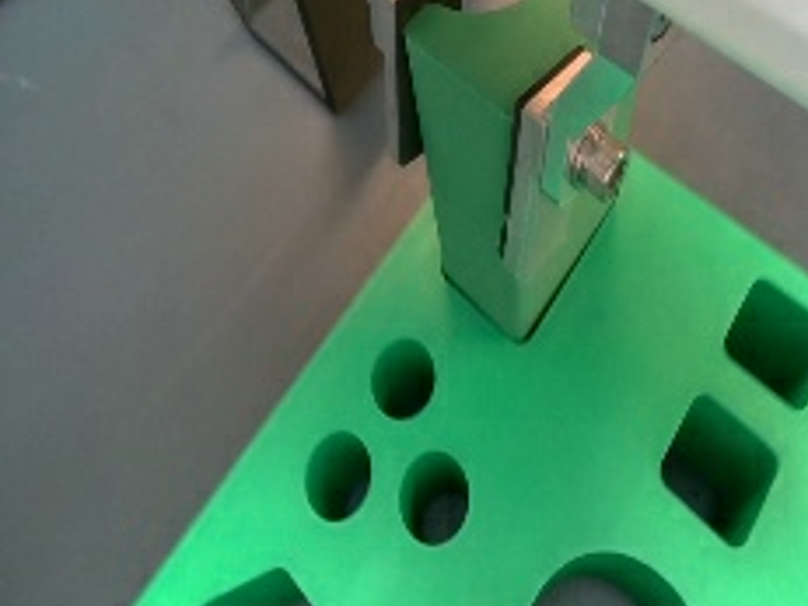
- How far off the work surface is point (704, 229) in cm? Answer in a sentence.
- It's 4.8 cm up.
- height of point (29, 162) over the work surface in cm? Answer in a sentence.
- It's 0.0 cm up.
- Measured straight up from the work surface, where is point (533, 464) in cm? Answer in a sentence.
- It's 4.4 cm up.
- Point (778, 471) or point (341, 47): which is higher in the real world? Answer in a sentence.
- Point (778, 471) is higher.
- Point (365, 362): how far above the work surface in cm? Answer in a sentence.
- It's 4.7 cm up.
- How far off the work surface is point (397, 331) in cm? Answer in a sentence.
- It's 4.5 cm up.
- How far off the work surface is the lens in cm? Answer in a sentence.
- It's 21.9 cm up.
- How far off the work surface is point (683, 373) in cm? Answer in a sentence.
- It's 4.7 cm up.
